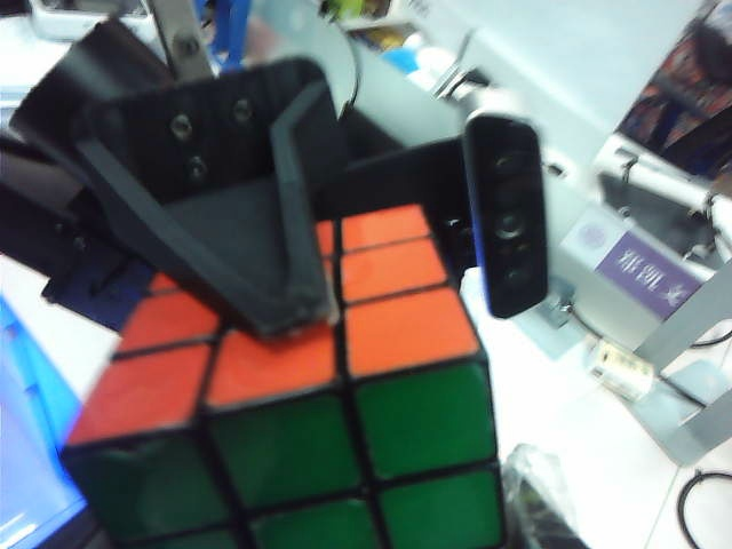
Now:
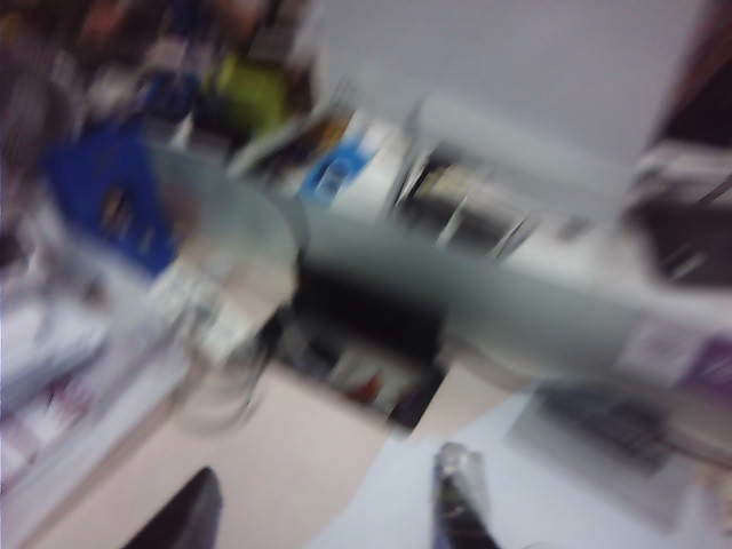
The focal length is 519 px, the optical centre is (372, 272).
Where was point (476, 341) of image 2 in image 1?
hidden
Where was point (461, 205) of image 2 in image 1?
hidden
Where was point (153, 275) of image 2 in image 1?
hidden
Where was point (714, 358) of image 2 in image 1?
[625, 249]
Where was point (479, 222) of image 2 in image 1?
hidden
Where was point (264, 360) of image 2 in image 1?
hidden
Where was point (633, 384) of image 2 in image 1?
[563, 266]
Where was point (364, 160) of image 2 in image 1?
[417, 65]
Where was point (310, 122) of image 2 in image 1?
[381, 23]
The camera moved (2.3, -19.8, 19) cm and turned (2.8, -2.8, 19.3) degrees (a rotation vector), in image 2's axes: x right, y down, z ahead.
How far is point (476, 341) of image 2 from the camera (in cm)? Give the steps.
Match in image 1: hidden, so can't triangulate
Estimated depth ≈ 68.8 cm
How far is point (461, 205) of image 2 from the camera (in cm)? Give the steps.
Match in image 1: hidden, so can't triangulate
Estimated depth ≈ 70.8 cm
